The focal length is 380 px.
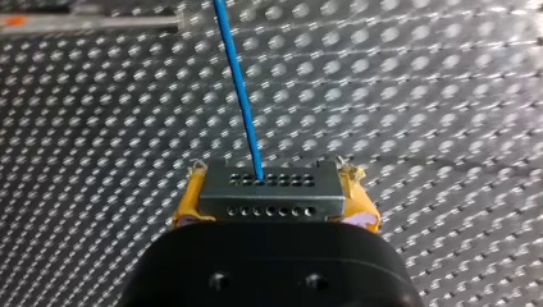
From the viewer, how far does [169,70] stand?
317mm

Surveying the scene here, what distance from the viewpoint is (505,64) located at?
25.4 centimetres

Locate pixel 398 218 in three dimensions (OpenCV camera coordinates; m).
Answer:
(0.099, 0.043, 0.305)

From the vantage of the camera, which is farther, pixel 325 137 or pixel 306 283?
pixel 325 137

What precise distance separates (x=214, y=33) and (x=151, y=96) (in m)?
0.08

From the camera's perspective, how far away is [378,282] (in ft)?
0.24

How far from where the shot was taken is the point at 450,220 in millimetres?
295

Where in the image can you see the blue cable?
(240,90)

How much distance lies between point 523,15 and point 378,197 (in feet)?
0.51

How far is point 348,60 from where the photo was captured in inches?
10.93

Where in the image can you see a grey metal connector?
[269, 198]

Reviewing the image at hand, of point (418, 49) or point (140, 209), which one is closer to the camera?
point (418, 49)

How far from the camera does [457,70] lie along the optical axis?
0.26 m

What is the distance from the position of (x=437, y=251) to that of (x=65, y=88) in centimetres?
34.9

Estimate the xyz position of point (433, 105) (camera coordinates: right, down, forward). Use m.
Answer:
(0.114, -0.042, 0.275)

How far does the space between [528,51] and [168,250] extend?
0.871 ft

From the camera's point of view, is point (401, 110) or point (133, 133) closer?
point (401, 110)

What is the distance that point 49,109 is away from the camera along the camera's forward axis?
1.195 feet

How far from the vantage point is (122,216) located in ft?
1.26
